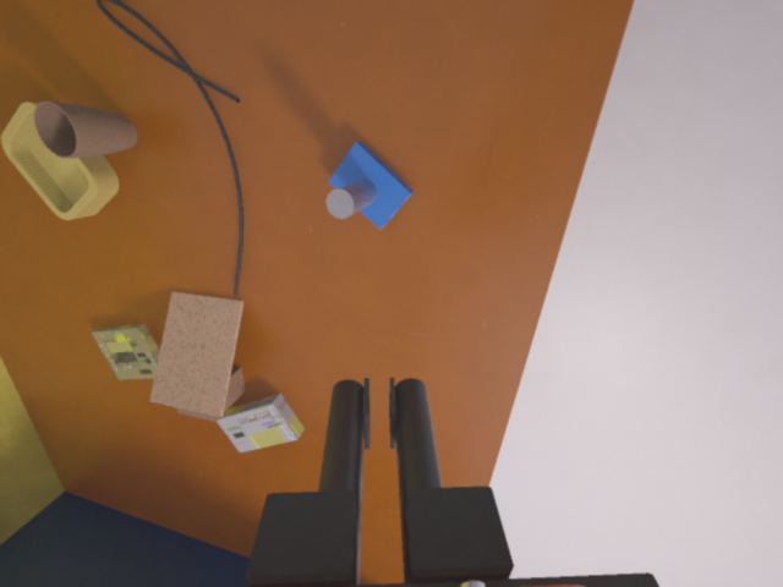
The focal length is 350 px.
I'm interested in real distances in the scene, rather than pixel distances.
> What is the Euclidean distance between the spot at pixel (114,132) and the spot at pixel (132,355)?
~34.3cm.
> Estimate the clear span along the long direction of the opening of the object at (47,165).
~9.5cm.
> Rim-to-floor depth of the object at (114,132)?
~6.5cm.
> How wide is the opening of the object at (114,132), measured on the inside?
~4.6cm.
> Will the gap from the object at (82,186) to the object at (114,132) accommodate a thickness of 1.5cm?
Yep.
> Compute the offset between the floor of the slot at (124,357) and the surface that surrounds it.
~1.2cm.
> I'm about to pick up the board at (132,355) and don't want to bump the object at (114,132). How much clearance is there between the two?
~24.1cm.
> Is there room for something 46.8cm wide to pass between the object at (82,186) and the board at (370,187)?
Nope.
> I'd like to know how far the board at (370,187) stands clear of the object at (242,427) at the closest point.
~29.4cm.
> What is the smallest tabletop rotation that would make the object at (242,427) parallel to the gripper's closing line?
~28 degrees.
